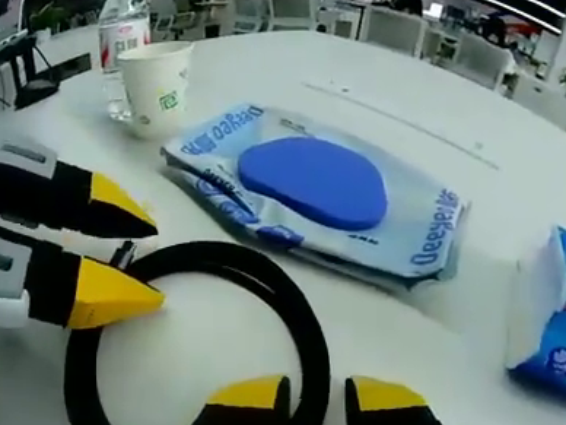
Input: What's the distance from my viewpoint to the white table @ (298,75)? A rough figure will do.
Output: 0.47 meters
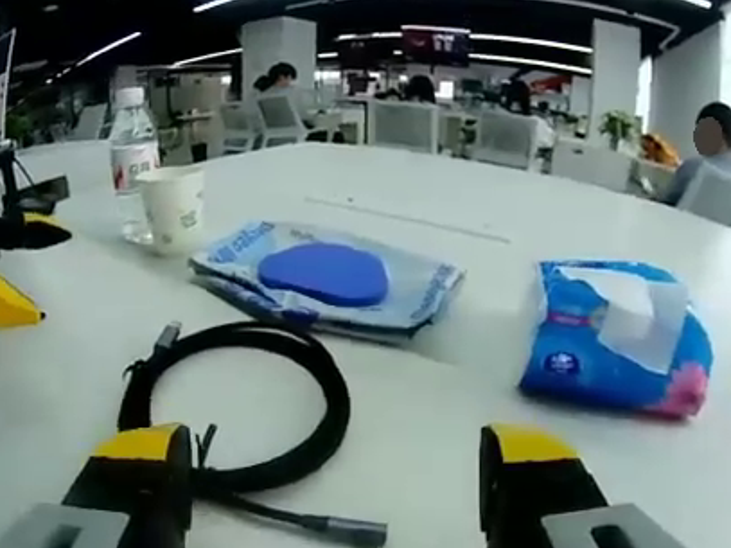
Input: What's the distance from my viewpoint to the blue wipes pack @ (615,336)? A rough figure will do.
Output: 0.18 meters
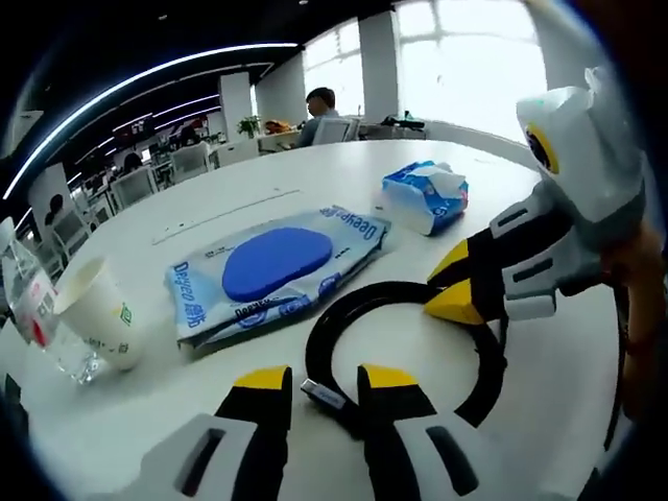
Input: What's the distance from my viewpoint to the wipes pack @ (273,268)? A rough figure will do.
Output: 0.19 meters
